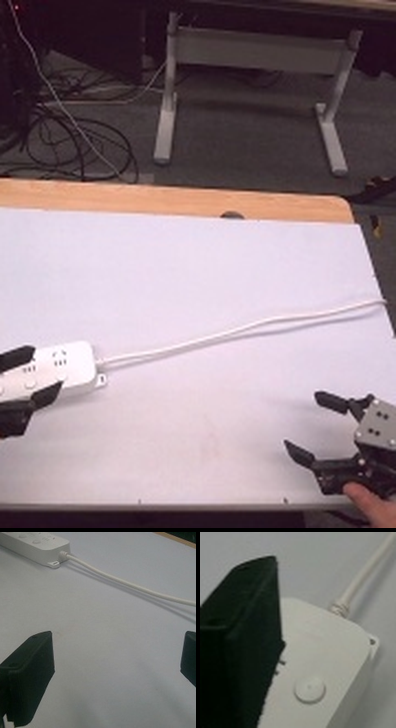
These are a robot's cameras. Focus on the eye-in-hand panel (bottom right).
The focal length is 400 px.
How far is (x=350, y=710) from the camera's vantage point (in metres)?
0.209

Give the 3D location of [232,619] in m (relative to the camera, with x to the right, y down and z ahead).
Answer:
(-0.012, -0.002, 0.078)

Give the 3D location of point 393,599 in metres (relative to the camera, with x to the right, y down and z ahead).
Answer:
(0.064, -0.020, 0.262)

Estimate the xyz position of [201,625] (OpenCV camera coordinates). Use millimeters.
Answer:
(-18, -1, 77)

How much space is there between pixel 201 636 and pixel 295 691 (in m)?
0.123

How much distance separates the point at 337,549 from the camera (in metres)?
0.295

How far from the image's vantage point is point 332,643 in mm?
210

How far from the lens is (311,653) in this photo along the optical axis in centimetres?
20.8

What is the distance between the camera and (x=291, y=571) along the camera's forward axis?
0.287m

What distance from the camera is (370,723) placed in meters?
0.214

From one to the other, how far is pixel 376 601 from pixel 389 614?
0.014 meters

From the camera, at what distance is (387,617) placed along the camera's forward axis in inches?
9.98

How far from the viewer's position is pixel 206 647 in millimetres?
77

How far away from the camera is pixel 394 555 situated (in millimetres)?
287
